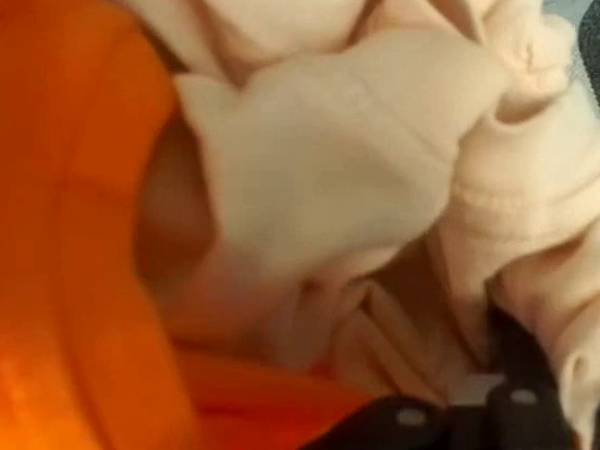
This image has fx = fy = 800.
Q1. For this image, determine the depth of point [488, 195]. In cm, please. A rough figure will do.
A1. Somewhere near 15 cm.

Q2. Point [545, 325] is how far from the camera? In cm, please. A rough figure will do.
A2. Roughly 14 cm.

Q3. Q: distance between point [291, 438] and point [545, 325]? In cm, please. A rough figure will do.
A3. Straight line: 5 cm.

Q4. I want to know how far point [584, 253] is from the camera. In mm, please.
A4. 146 mm or so.

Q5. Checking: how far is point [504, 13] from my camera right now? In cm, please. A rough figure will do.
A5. Roughly 16 cm.

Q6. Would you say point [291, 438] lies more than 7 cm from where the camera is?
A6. yes

